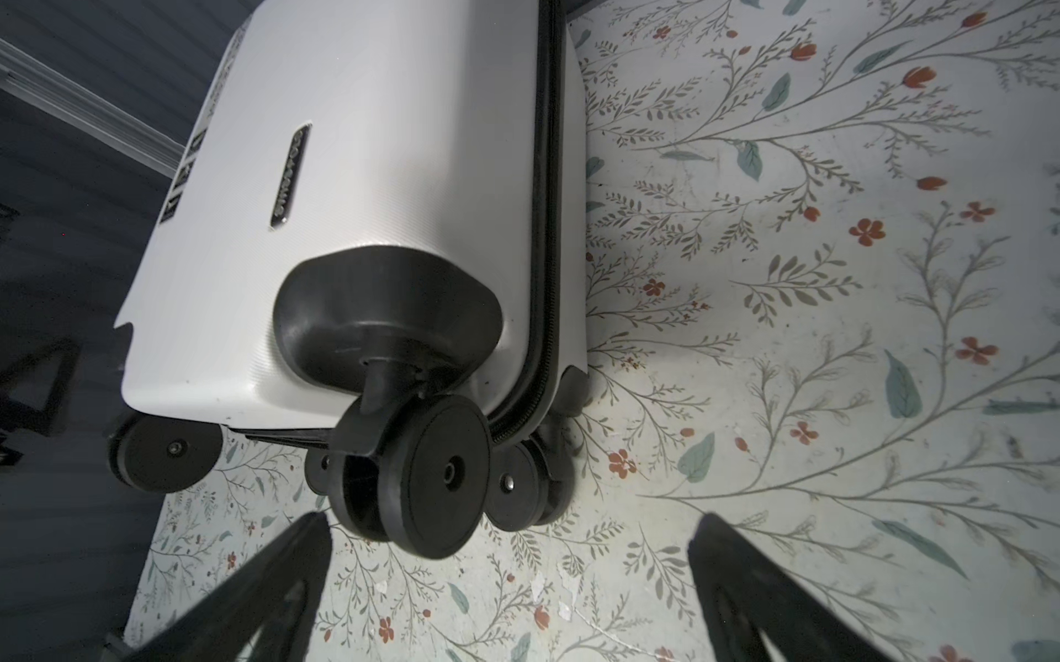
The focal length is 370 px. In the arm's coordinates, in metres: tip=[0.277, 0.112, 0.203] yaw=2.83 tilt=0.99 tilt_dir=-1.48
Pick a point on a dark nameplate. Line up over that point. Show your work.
Dark nameplate: at (290, 174)
Going straight down, the gripper lands at: (652, 510)
Offset right in the image ≈ -0.107 m
Offset up in the image ≈ 0.142 m
Image right, in the arm's axes = (cos(yaw), sin(yaw)) = (cos(2.83), sin(2.83)) = (-0.952, 0.307)
Image up, in the arm's axes = (-sin(yaw), cos(yaw)) = (-0.307, -0.952)
Move = offset right × image right + offset up × image up = -0.107 × (-0.952, 0.307) + 0.142 × (-0.307, -0.952) = (0.058, -0.168) m
New position = tip + move = (0.277, 0.112) + (0.058, -0.168) = (0.335, -0.056) m
Distance to move = √(0.058² + (-0.168)²) = 0.178 m
Already lined up (within 0.02 m)? 0.178 ≥ 0.02, so no
